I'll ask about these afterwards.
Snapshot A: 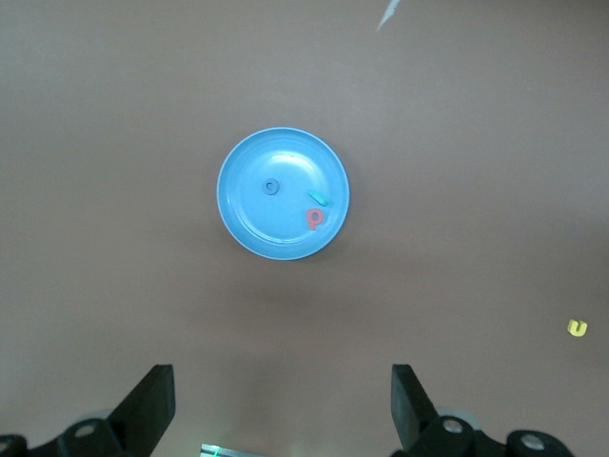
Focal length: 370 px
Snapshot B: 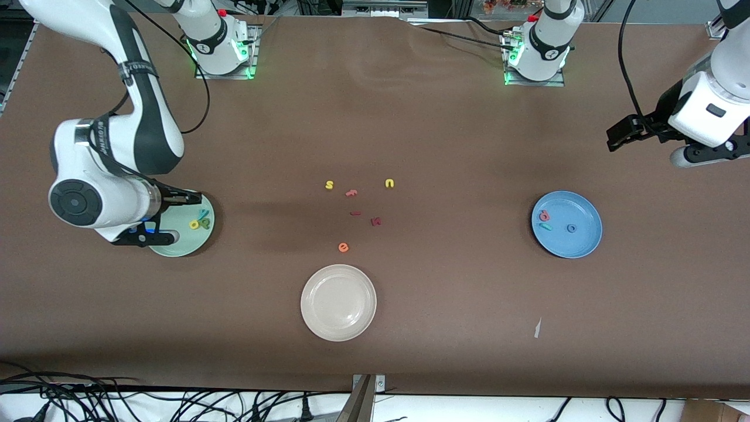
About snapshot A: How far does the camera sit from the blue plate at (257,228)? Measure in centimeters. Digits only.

57.8

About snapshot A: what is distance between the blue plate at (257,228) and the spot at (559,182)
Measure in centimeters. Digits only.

46.0

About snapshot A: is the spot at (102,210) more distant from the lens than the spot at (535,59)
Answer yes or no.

yes

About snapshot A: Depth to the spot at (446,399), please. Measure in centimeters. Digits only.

62.3

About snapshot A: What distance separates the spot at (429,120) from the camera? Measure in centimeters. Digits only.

54.0

